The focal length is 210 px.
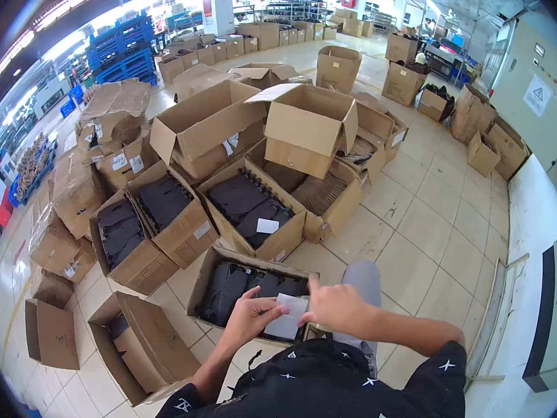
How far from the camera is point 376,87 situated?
2.364 meters

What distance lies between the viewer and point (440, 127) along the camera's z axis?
1863mm

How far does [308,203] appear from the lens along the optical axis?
1.118m

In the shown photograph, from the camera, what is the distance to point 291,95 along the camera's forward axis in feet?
3.046

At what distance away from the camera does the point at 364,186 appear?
4.357 ft

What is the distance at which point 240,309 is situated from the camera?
1.111 feet

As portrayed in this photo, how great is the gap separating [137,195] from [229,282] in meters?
0.767

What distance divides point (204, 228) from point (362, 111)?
3.682 feet

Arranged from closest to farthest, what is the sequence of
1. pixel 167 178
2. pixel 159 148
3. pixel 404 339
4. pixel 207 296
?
pixel 404 339, pixel 207 296, pixel 159 148, pixel 167 178

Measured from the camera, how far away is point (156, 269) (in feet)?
3.132

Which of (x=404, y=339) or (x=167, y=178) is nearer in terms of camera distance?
(x=404, y=339)

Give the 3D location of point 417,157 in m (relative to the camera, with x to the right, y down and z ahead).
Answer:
(1.212, -0.461, 1.552)

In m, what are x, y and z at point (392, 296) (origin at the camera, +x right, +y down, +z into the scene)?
(0.611, 0.471, 0.969)

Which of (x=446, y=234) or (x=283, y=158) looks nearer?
(x=283, y=158)

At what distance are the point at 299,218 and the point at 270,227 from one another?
13.5 cm

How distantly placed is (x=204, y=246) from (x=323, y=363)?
34.68 inches

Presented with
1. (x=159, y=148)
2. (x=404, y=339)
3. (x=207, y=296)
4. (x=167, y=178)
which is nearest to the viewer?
(x=404, y=339)

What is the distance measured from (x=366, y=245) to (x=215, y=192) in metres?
0.873

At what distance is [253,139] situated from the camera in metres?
1.197

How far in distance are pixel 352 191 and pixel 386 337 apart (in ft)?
2.855

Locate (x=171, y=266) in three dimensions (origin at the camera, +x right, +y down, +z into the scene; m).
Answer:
(-0.581, 0.304, 1.018)

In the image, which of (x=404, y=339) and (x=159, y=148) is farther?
(x=159, y=148)

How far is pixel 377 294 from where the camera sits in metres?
0.604
